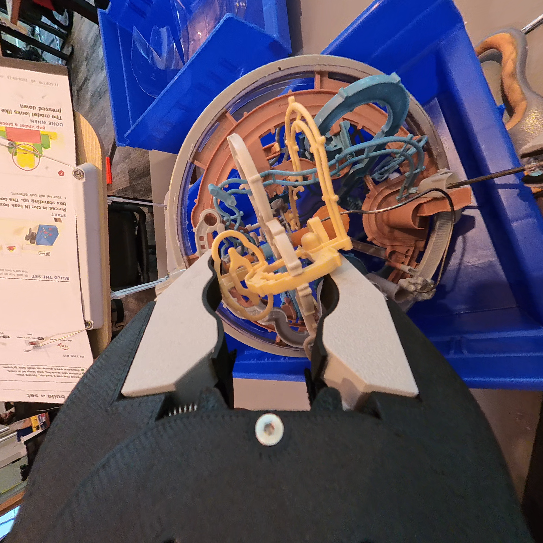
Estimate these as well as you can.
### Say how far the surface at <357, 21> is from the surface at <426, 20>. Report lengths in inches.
1.7 in.

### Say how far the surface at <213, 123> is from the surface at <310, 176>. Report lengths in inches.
2.9 in.

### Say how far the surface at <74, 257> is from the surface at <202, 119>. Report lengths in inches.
10.0 in.

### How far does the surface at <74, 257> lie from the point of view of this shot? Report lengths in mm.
280 mm.

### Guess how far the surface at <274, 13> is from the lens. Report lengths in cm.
22.3 cm.

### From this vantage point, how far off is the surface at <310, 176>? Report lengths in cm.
13.5 cm.

